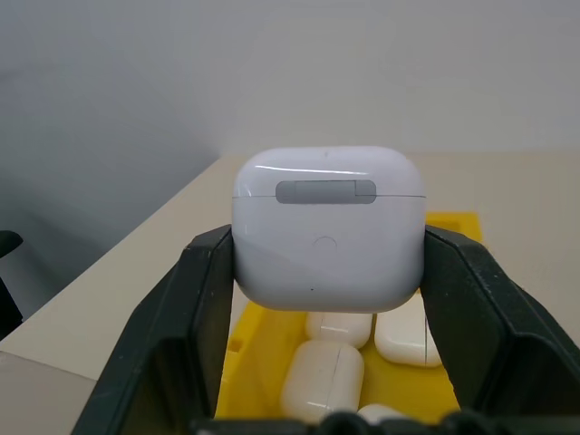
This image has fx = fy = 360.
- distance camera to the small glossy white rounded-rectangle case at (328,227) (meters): 0.086
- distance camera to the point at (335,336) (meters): 0.219
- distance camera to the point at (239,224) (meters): 0.091
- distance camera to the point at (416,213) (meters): 0.087
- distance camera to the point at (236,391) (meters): 0.165
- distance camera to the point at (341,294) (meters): 0.086
